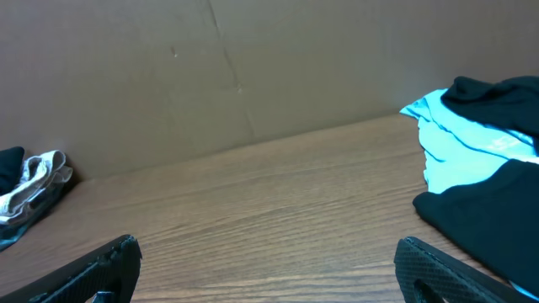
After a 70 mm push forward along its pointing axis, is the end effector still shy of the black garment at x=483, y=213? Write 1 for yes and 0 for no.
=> 1
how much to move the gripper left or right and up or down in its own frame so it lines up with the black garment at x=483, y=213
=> right 232 mm; down 111 mm
